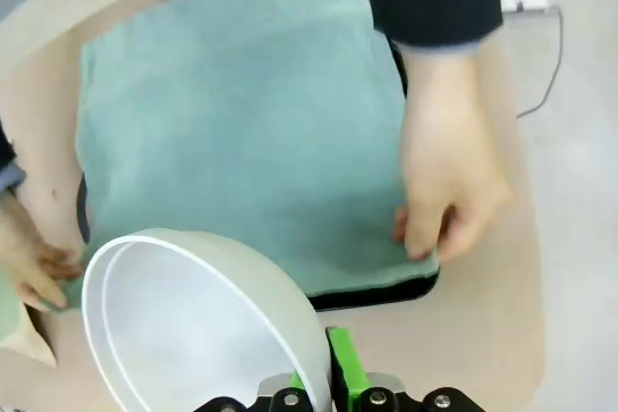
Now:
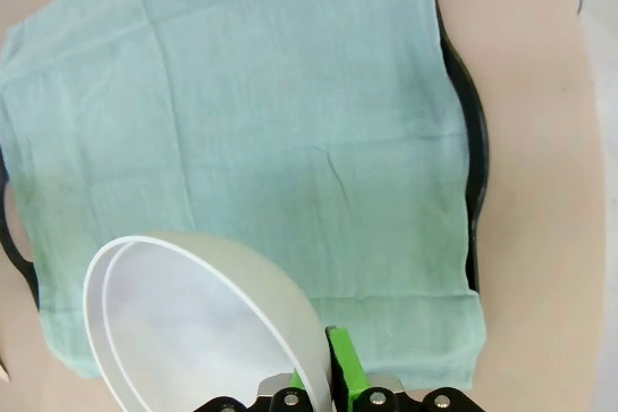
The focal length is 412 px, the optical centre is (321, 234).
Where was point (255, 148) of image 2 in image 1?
[287, 162]
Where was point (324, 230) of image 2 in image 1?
[333, 217]
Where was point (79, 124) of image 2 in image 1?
[157, 146]
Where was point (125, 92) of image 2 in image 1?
[195, 124]
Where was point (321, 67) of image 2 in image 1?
[331, 109]
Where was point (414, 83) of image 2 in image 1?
[390, 118]
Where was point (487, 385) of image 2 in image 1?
[456, 335]
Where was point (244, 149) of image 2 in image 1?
[279, 163]
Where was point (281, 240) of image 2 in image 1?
[304, 225]
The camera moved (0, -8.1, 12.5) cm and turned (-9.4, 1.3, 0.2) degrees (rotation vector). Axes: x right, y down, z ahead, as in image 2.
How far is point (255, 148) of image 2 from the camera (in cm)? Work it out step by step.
Same point in image 1: (287, 162)
Lens distortion: small
Without the rotation = (287, 162) rotated by (9.4, -1.3, -0.2) degrees = (275, 90)
Shift in y = 90 - 148 = -58 px
Pixels from centre = 90 - 234 = -144 px
Depth = (focal length · move down - pixels from centre · move ahead) / shift = (412 · (-8.1) - (-144) · 12.5) / (-58) = (-3337.2 - (-1800)) / (-58) = -1537.2 / (-58) = 26.5 cm
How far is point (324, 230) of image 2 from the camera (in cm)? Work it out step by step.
Same point in image 1: (333, 217)
Lens distortion: small
Without the rotation = (333, 217) rotated by (9.4, -1.3, -0.2) degrees = (324, 148)
Shift in y = 148 - 230 = -82 px
Pixels from centre = 148 - 234 = -86 px
Depth = (focal length · move down - pixels from centre · move ahead) / shift = (412 · (-8.1) - (-86) · 12.5) / (-82) = (-3337.2 - (-1075)) / (-82) = -2262.2 / (-82) = 27.6 cm
